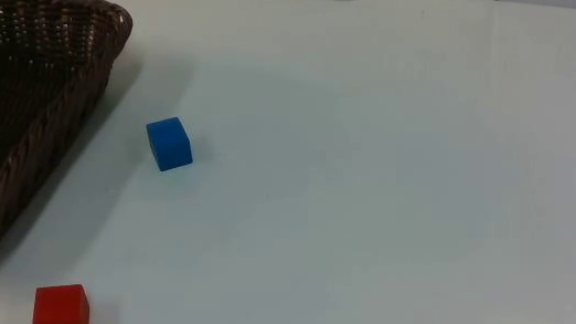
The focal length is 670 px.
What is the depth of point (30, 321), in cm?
46.0
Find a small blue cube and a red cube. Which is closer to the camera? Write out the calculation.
Small blue cube: pixel (170, 143), depth ≈ 53.5 cm
Red cube: pixel (61, 315), depth ≈ 42.8 cm
Compare the depths: 42.8 < 53.5
Closer: red cube
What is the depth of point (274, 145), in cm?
57.1
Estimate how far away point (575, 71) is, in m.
0.625
